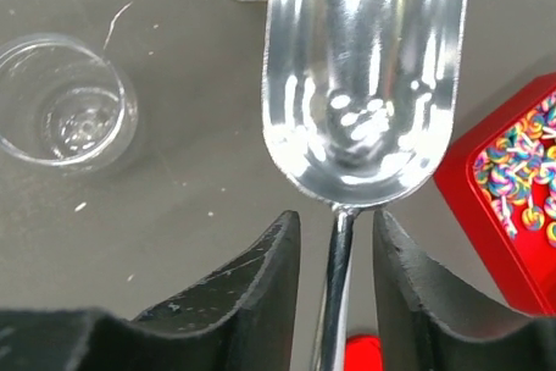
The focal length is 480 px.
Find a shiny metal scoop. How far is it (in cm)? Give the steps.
Pixel: (363, 57)
Endpoints: (265, 137), (442, 156)
Span in pixels = √((442 - 265)² + (156 - 137)²) = 178 px
Real span ≈ 5.2 cm
Depth = focal length · real span / span in pixels = 480 · 5.2 / 178 = 14.0 cm
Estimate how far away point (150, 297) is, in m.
0.35
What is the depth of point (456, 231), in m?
0.45
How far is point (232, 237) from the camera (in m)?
0.37
